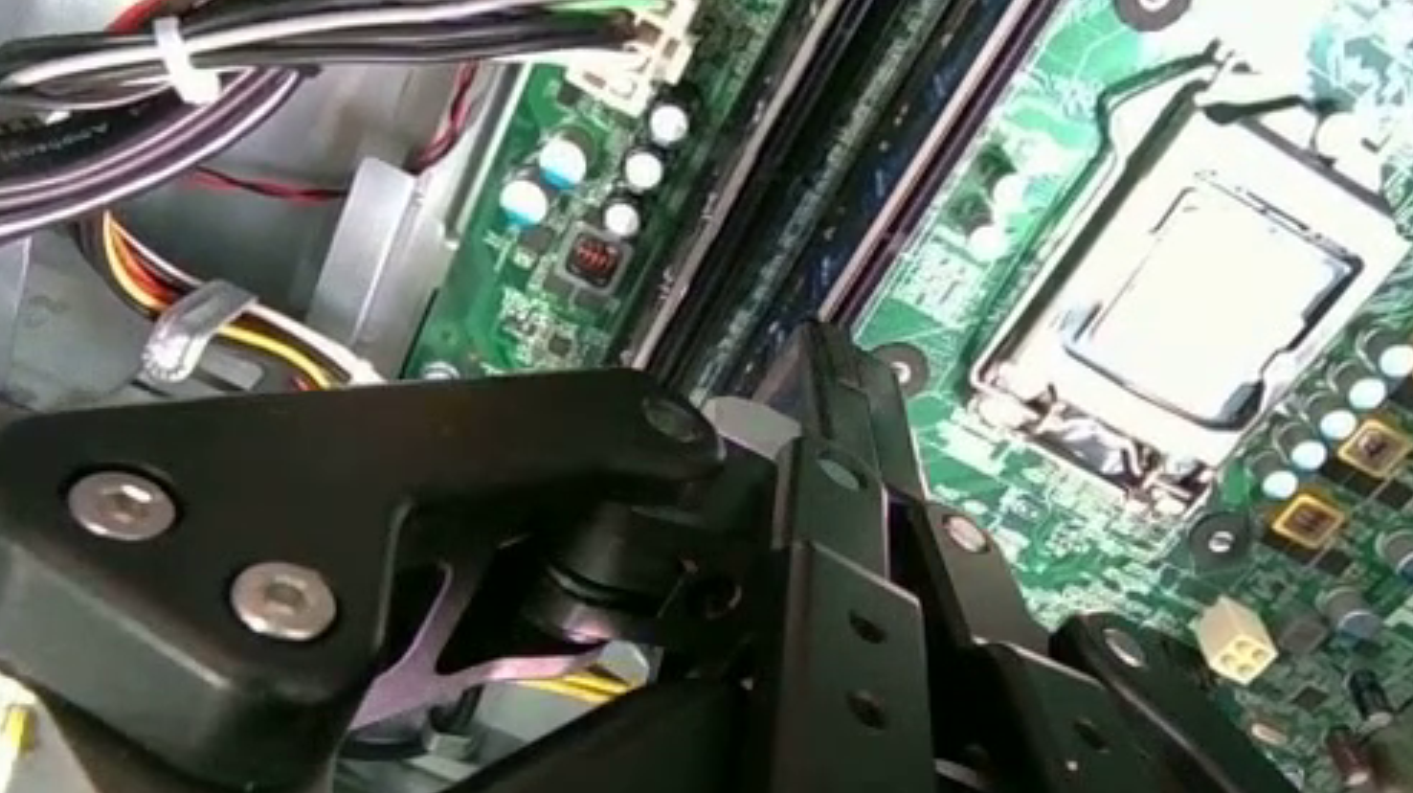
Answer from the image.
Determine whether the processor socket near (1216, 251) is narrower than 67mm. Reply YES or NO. YES
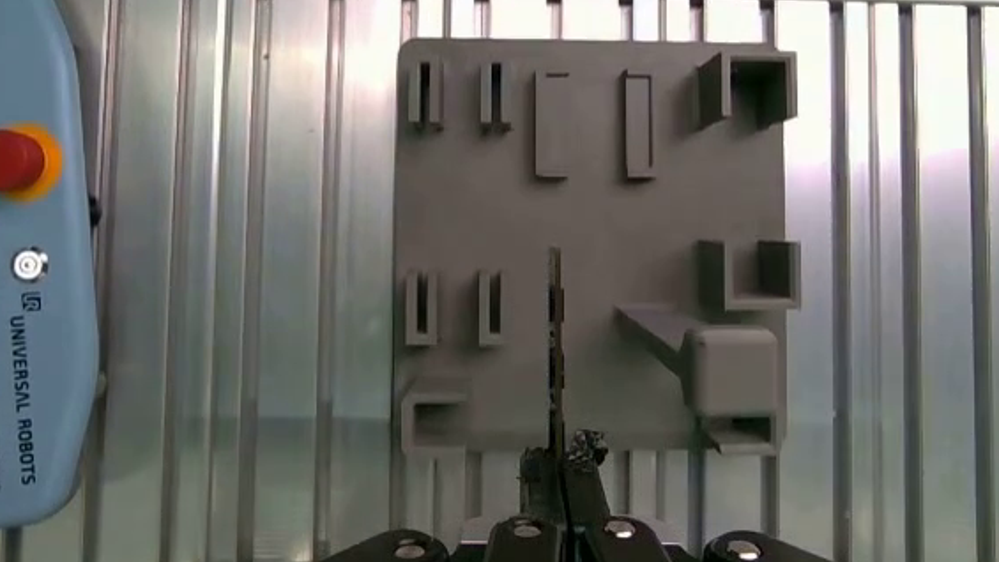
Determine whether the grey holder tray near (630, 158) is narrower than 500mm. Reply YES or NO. YES
